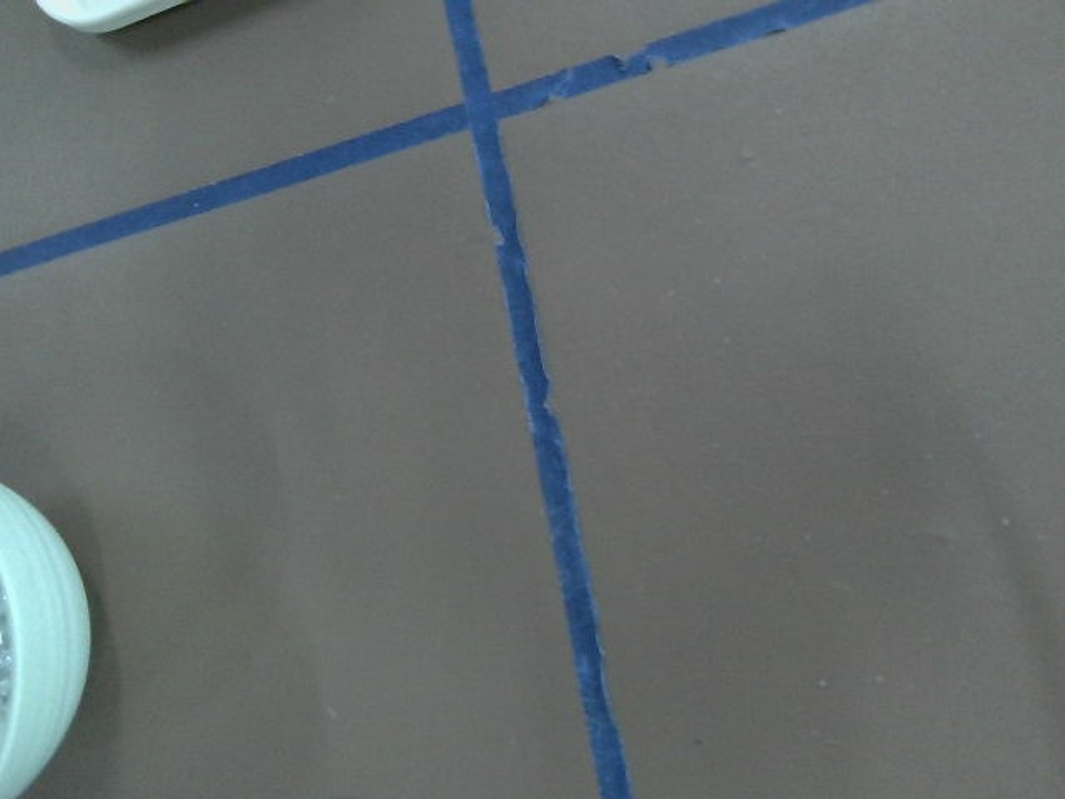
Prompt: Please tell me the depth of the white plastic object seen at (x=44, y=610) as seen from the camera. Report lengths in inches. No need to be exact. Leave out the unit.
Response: 10

